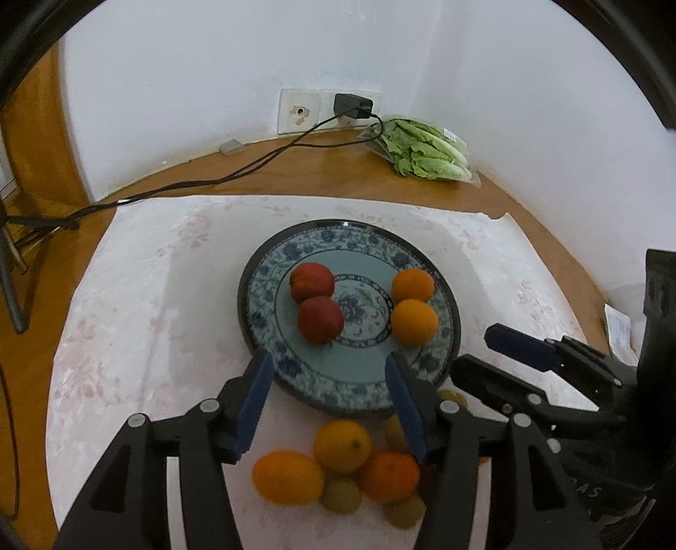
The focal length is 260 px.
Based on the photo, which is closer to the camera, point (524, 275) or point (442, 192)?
point (524, 275)

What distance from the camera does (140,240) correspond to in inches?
8.13

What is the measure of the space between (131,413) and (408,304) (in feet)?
0.683

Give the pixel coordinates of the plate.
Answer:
(253, 305)

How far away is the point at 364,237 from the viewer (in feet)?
0.791

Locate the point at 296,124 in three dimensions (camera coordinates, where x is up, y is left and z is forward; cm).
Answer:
(29.7, 5.5, 39.7)

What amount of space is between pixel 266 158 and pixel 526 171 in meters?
0.557

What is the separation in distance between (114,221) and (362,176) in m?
0.341

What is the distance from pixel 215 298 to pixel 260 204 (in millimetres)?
131

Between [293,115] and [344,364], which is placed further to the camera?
[293,115]

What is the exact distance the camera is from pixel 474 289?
245 millimetres

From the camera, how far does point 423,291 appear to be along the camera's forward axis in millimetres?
189

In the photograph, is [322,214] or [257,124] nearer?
[322,214]

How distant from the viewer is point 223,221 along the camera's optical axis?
24.2 centimetres

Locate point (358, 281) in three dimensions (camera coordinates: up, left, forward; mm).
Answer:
(6, -26, 216)

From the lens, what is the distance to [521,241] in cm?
32.6

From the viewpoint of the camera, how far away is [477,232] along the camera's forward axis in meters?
0.314

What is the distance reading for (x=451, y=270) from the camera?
0.255m
